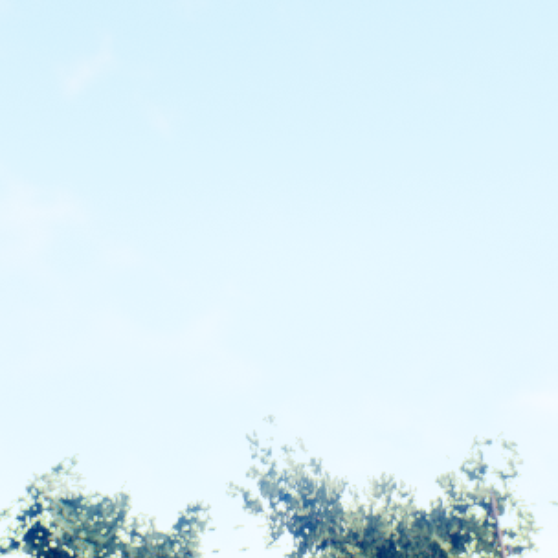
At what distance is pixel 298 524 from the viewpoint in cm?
3867

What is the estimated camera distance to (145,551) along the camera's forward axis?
245 ft

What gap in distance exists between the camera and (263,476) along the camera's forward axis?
113 feet

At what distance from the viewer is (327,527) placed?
36.9 m

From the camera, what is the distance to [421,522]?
37554mm

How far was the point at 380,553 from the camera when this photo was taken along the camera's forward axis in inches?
1541

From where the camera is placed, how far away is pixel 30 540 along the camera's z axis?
79623mm
